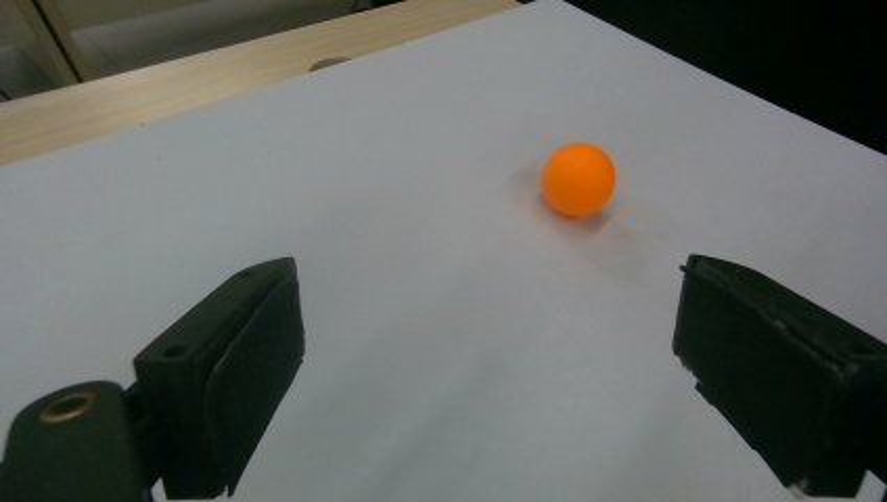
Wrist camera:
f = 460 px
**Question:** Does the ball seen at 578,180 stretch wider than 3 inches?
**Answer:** No.

